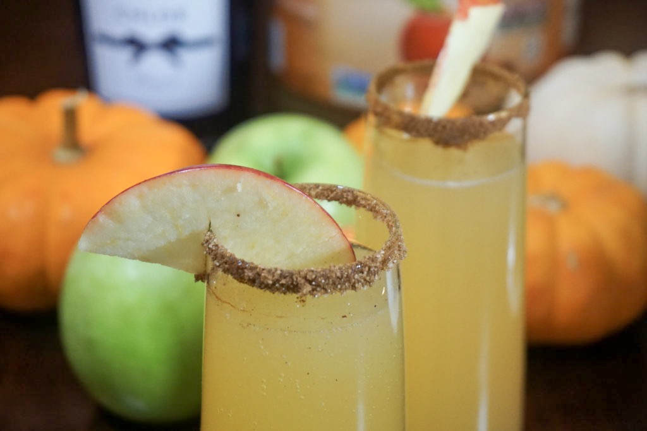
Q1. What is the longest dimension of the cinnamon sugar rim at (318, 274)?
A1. 2.0 in

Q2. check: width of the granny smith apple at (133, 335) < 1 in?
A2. no

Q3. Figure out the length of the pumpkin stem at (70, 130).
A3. 1.2 in

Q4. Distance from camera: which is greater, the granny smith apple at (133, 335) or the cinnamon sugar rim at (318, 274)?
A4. the granny smith apple

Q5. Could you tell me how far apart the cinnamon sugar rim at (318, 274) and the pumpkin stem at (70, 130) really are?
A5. 8.2 in

